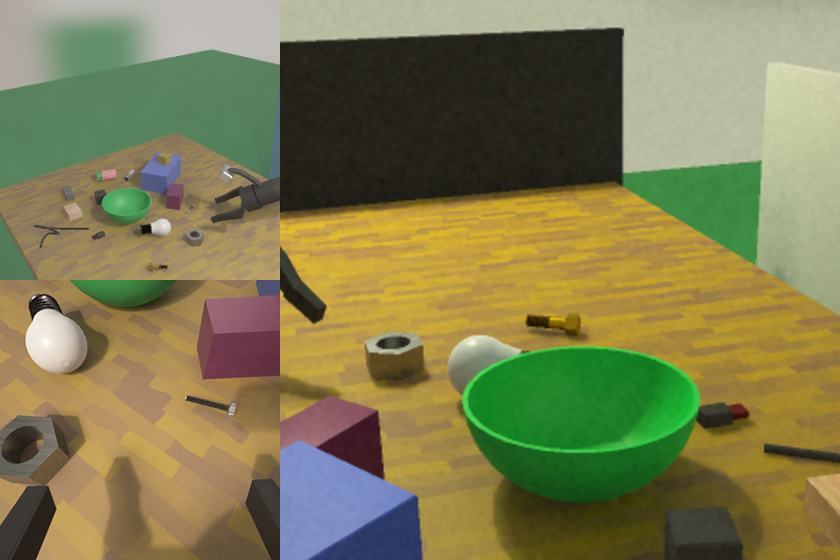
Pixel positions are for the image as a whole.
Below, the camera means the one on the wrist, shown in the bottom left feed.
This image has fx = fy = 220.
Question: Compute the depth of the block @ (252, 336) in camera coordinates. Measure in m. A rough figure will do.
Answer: roughly 0.14 m

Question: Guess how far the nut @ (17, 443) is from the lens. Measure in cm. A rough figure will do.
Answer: roughly 15 cm

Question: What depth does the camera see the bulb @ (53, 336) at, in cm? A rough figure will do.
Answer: roughly 16 cm

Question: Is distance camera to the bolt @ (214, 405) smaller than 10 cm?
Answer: no

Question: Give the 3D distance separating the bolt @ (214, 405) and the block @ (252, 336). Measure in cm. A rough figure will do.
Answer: roughly 5 cm

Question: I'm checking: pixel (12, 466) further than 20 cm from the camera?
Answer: no

